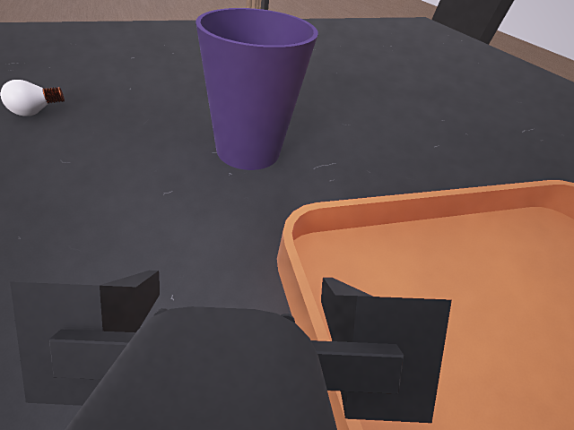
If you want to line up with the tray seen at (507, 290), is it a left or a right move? right
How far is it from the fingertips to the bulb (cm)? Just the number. 27.1
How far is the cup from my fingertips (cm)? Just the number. 13.1
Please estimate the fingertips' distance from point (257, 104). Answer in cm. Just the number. 12.9
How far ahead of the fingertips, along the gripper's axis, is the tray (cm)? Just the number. 5.5
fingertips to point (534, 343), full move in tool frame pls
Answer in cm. right: 16.2, down: 4.5 and forward: 2.8
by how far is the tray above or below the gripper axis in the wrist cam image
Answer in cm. down: 2.6
